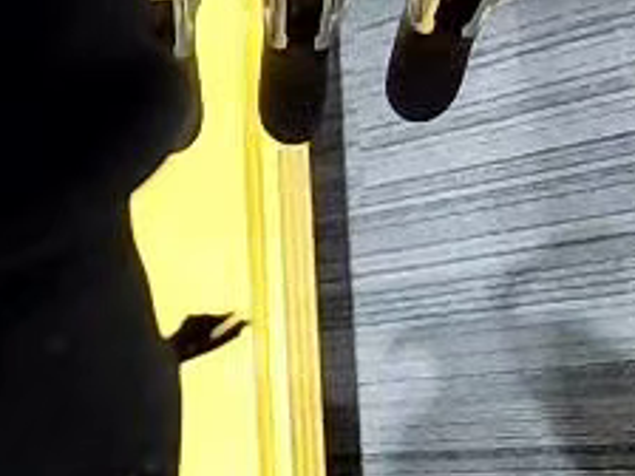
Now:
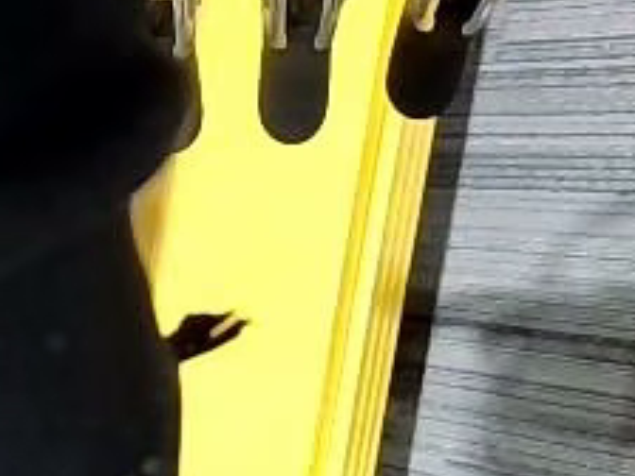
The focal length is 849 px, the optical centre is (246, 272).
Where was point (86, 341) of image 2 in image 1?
on the gripper
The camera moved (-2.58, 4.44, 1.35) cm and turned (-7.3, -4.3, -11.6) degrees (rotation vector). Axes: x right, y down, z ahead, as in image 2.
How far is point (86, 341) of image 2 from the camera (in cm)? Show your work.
Same point in image 1: it moves with the camera, so can't triangulate
Estimated depth ≈ 6.8 cm
